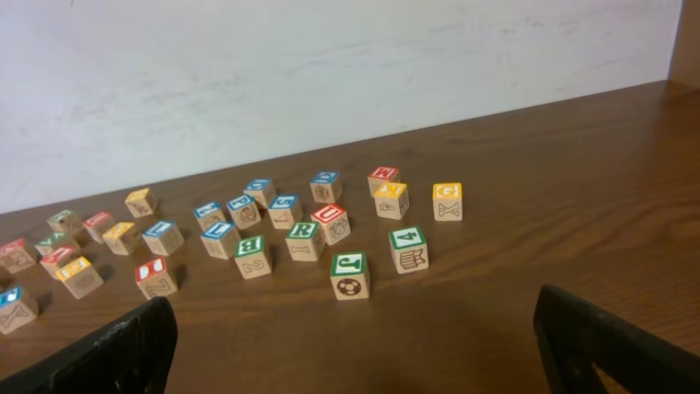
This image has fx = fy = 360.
<question>After turning the printed photo 180 degrees, which side of the yellow block at pixel column 445, row 190 is the pale block at pixel column 304, row 241 on, left or right?</question>
<answer>right</answer>
<question>Which way in the image would the yellow block at pixel column 445, row 190 need to slide to cover the pale block at pixel column 304, row 241, left or right?</question>
<answer>left</answer>
